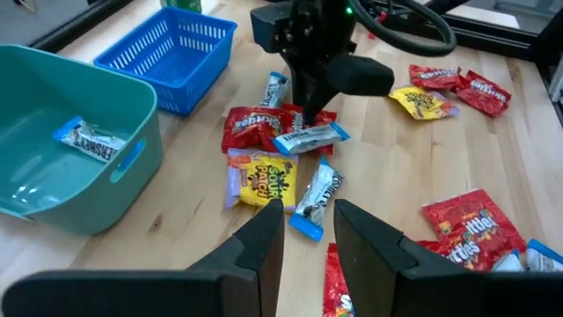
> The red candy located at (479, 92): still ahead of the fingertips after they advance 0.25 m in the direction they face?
yes
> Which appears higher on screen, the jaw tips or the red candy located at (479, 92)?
the red candy located at (479, 92)
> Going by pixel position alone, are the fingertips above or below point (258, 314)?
above
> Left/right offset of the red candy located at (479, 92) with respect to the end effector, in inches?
right: 10.9 in
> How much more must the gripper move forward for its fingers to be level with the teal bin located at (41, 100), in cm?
22.8 cm
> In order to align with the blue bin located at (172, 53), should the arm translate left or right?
left
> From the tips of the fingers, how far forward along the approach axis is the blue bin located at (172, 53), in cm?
35.1 cm
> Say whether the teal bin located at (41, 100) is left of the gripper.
yes
